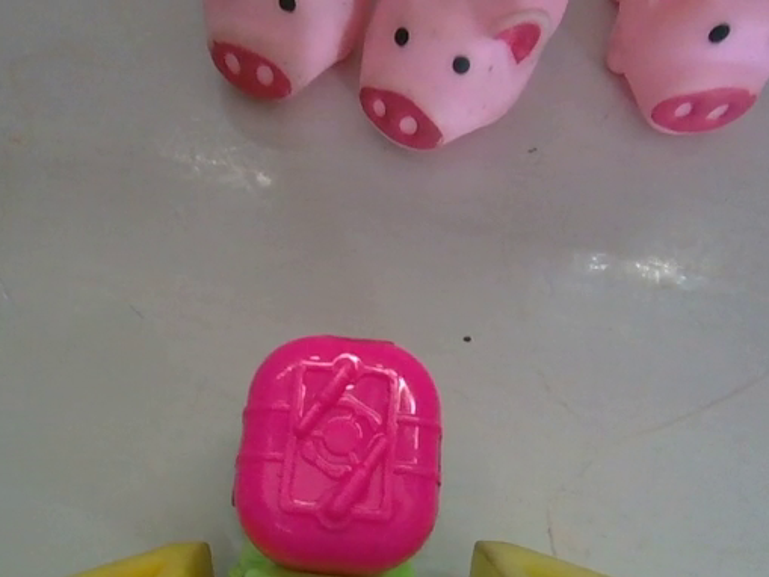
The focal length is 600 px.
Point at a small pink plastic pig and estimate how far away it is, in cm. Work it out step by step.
Position in the image: (272, 46)
Opposite edges: (210, 49), (352, 49)
Size in pixels = 352 - 210 = 142 px
Actual size ≈ 2.7 cm
Depth = focal length * actual size / size in pixels = 600 * 2.7 / 142 = 11.4 cm
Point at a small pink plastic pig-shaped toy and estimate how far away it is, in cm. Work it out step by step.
Position in the image: (447, 67)
Opposite edges: (361, 74), (531, 74)
Size in pixels = 531 - 361 = 170 px
Actual size ≈ 3.0 cm
Depth = focal length * actual size / size in pixels = 600 * 3.0 / 170 = 10.6 cm
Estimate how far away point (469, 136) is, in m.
0.119
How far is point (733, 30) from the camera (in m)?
0.099
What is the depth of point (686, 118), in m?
0.112
